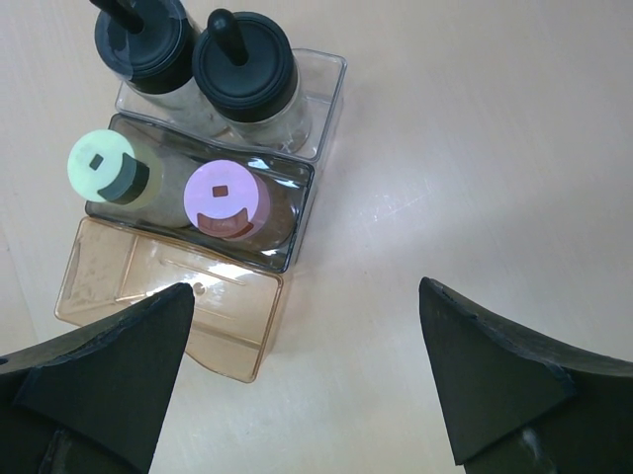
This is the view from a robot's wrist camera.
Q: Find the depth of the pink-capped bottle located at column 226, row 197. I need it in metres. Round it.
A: Estimated at 0.23m.
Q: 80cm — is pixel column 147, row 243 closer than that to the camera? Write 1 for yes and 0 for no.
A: 1
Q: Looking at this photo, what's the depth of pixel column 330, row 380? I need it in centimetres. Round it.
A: It's 33cm away.
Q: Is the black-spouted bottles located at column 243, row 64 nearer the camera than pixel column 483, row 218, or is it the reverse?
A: The black-spouted bottles located at column 243, row 64.
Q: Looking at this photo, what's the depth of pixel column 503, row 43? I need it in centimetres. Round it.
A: It's 33cm away.
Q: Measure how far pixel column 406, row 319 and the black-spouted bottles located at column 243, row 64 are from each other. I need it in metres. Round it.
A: 0.23m
